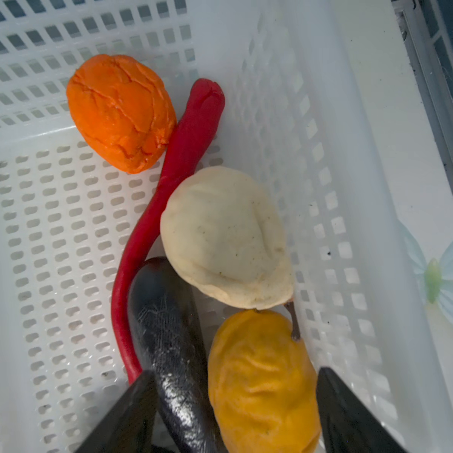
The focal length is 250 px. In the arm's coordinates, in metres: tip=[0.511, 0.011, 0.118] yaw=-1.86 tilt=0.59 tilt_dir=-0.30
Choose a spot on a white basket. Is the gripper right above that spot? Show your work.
White basket: at (1, 219)
Where the gripper would land: (229, 355)
Offset right in the picture ≈ -0.175 m
Offset up in the picture ≈ 0.076 m
Picture right, in the arm's axes = (cos(yaw), sin(yaw)) = (cos(-1.86), sin(-1.86)) = (-0.285, -0.958)
Picture up, in the arm's axes = (-sin(yaw), cos(yaw)) = (0.958, -0.285)
Move = offset right × picture right + offset up × picture up = -0.175 × (-0.285, -0.958) + 0.076 × (0.958, -0.285) = (0.123, 0.146) m
New position = tip + move = (0.511, 0.011) + (0.123, 0.146) = (0.634, 0.157) m
Length of the move = √(0.123² + 0.146²) = 0.191 m
Lined up (within 0.02 m)? 0.191 ≥ 0.02, so no
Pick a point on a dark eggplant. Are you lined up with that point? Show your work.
Dark eggplant: at (162, 307)
Where the gripper would land: (229, 355)
Offset right in the picture ≈ -0.037 m
Offset up in the picture ≈ 0.020 m
Picture right, in the arm's axes = (cos(yaw), sin(yaw)) = (cos(-1.86), sin(-1.86)) = (-0.285, -0.958)
Picture up, in the arm's axes = (-sin(yaw), cos(yaw)) = (0.958, -0.285)
Move = offset right × picture right + offset up × picture up = -0.037 × (-0.285, -0.958) + 0.020 × (0.958, -0.285) = (0.030, 0.030) m
New position = tip + move = (0.511, 0.011) + (0.030, 0.030) = (0.541, 0.041) m
Length of the move = √(0.030² + 0.030²) = 0.042 m
Lined up (within 0.02 m)? 0.042 ≥ 0.02, so no
